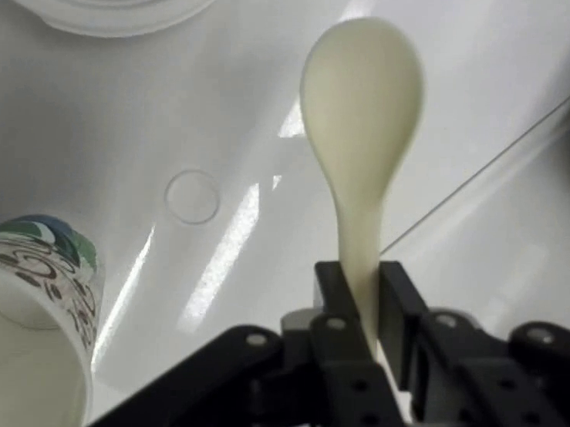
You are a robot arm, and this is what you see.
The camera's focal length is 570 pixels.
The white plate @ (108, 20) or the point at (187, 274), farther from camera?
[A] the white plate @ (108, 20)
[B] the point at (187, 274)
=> [B] the point at (187, 274)
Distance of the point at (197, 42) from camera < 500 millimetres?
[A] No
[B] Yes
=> [B] Yes
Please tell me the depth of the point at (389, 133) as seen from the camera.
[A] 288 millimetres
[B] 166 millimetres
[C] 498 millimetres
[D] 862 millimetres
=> [B] 166 millimetres
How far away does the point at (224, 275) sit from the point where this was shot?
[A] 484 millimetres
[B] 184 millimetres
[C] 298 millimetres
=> [C] 298 millimetres
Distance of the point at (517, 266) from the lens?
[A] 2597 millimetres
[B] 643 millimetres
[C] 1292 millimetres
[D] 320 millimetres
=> [D] 320 millimetres
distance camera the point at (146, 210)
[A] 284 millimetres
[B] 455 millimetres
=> [A] 284 millimetres
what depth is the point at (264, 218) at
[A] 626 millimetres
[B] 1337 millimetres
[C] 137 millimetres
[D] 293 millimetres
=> [D] 293 millimetres
